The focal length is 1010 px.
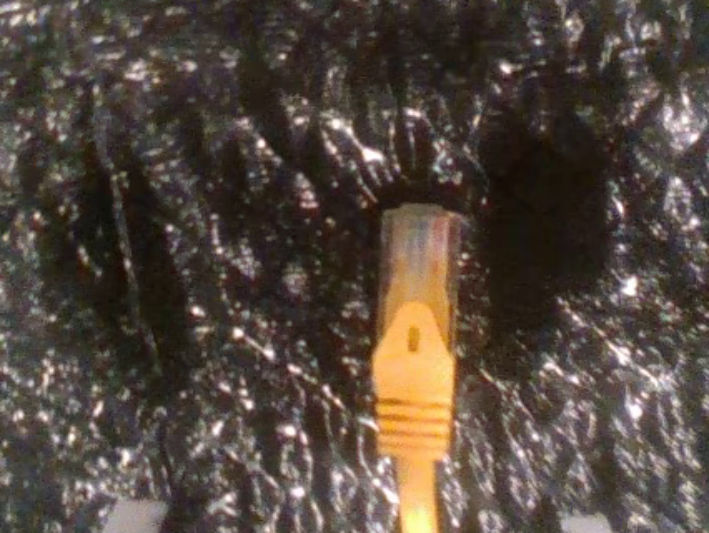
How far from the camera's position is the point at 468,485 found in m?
0.17

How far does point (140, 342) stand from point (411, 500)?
0.160ft

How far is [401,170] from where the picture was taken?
0.15 meters

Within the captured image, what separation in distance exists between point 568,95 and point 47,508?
0.341 feet

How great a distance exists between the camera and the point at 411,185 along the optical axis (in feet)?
0.49

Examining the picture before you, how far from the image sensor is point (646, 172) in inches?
5.94

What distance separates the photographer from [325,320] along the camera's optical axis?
15.6 centimetres

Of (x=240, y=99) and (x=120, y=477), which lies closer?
(x=240, y=99)

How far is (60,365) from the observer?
15.5 cm

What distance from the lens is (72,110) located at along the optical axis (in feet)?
0.47

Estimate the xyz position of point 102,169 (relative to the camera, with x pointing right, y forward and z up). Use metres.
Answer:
(-0.036, 0.145, 0.014)

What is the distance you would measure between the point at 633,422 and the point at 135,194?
3.46 inches

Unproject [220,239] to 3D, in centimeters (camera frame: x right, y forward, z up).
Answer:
(-2.0, 15.0, 0.4)

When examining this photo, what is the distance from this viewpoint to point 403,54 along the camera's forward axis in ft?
0.47

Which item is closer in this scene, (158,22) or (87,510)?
(158,22)

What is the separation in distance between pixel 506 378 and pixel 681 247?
0.03 meters
